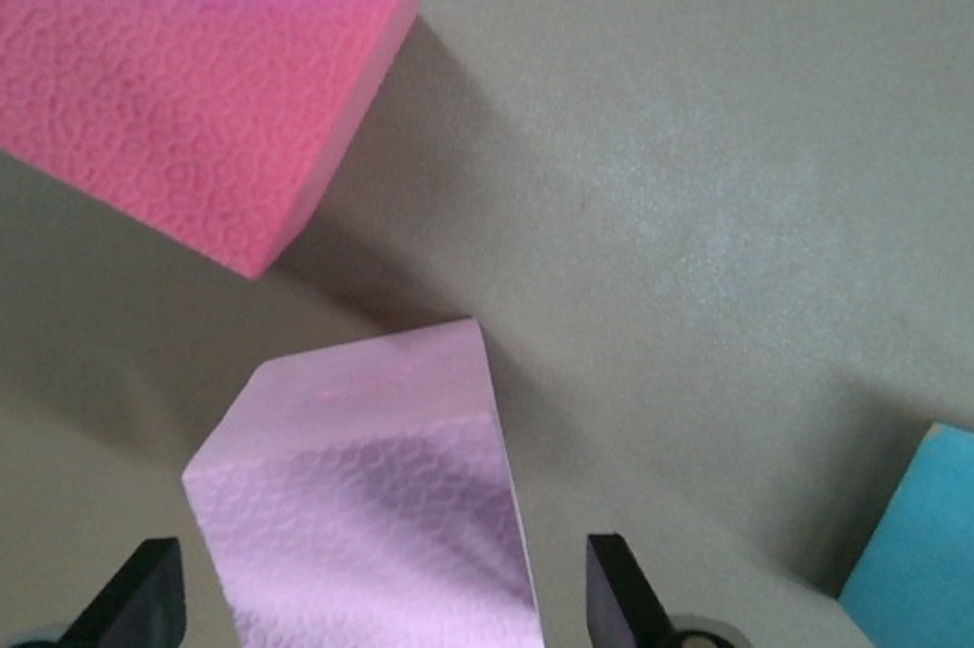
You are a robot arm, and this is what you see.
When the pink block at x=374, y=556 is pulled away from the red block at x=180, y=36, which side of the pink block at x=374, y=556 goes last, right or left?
left
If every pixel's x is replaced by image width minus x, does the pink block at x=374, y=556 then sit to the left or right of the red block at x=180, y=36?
left
